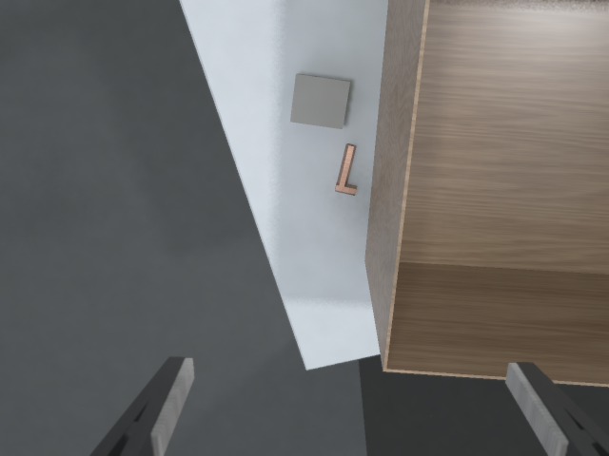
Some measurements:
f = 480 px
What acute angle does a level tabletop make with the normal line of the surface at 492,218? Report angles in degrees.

90°

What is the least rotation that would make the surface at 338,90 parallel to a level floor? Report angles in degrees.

0°

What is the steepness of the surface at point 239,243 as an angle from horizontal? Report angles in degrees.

0°

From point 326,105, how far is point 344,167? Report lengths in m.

0.053 m

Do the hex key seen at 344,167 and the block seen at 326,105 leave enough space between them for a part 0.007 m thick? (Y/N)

Y

